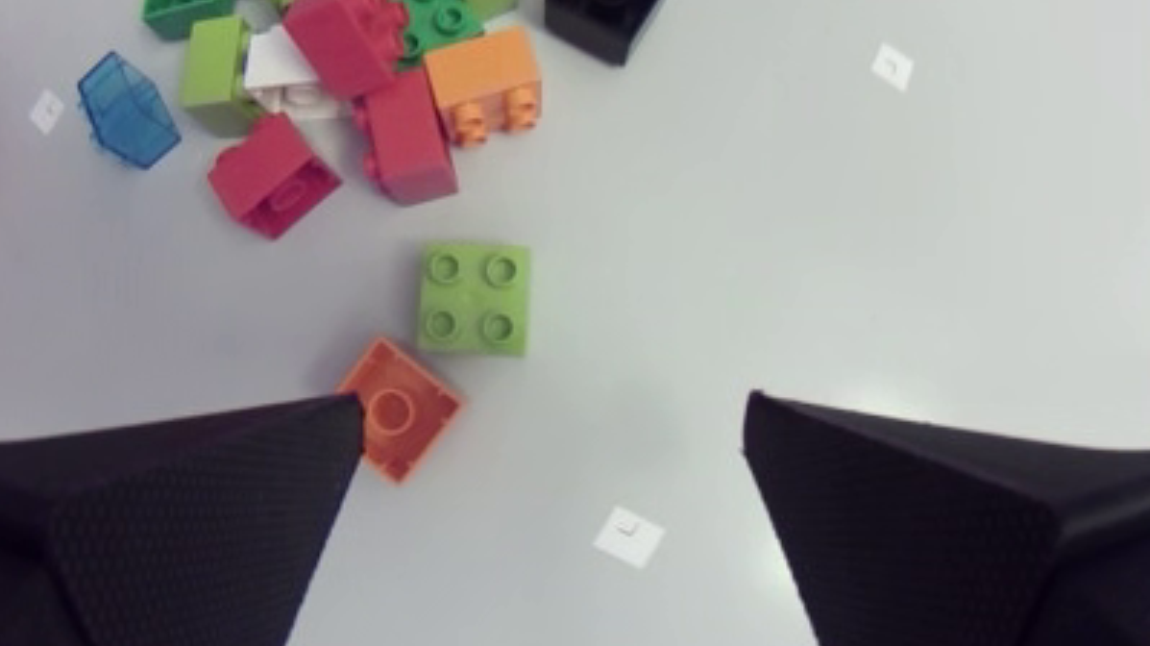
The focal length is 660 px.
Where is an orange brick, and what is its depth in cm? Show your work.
Pixel: (402, 410)
Opposite edges: (346, 372), (431, 445)
Size in pixels = √((431 − 346)² + (445 − 372)²) = 112 px
Actual size ≈ 3.2 cm
Distance from the camera = focal length × actual size ÷ size in pixels = 660 × 3.2 ÷ 112 = 18.9 cm
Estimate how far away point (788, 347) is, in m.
0.204
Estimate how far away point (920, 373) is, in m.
0.203
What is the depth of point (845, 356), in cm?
20.4
